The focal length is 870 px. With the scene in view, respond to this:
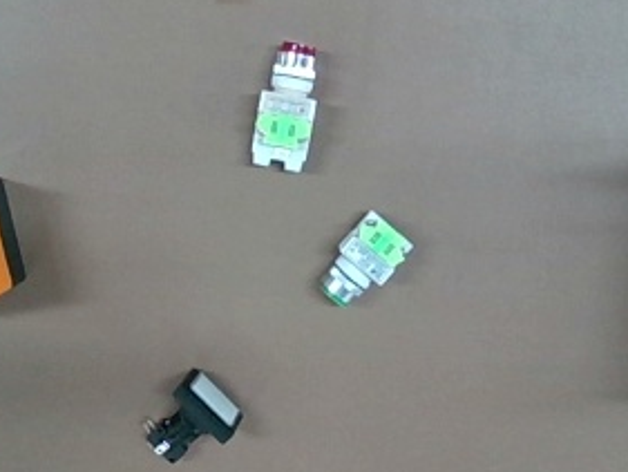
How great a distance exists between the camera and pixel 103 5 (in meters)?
0.59

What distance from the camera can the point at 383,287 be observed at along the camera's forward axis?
2.018ft

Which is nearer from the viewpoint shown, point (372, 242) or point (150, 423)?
point (372, 242)

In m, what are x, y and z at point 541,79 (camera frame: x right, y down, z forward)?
(0.156, -0.107, 0.597)

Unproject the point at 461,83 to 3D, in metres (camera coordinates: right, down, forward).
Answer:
(0.101, -0.104, 0.597)

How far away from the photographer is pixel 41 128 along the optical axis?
23.54 inches

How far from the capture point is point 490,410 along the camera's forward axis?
62.8 cm

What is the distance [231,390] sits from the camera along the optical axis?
625 mm

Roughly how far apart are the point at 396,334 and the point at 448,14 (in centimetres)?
22.4

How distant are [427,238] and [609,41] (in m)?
0.18

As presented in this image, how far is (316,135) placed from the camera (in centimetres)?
60.0

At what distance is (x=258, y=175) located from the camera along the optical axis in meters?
0.60

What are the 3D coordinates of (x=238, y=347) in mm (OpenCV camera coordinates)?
(-55, 80, 620)

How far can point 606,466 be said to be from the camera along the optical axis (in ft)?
2.08

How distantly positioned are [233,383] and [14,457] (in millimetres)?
172

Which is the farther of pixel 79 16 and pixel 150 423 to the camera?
pixel 150 423

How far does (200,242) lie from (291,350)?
101mm

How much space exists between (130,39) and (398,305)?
262 mm

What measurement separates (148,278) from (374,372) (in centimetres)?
17.5

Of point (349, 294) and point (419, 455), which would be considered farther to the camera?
point (419, 455)

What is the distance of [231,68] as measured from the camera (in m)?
0.59
